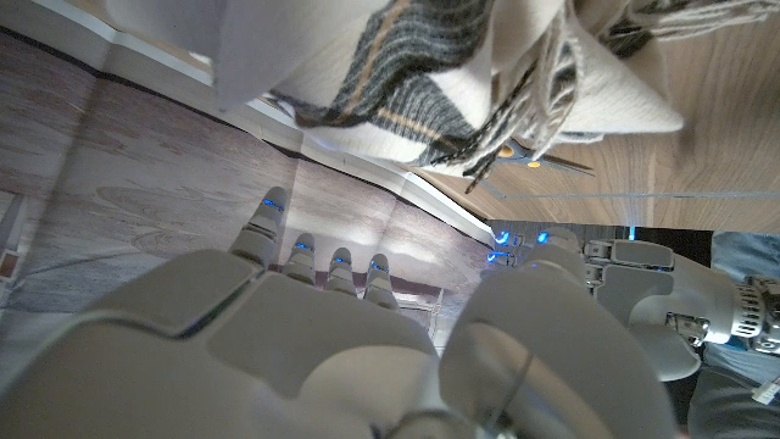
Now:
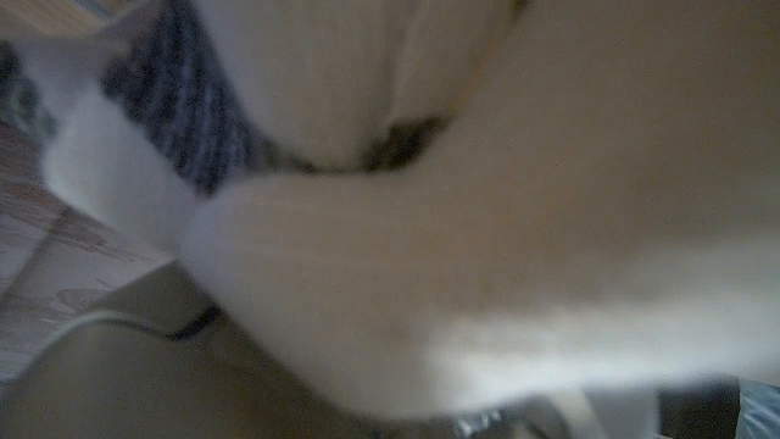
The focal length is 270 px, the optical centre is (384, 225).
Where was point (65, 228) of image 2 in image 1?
[94, 124]
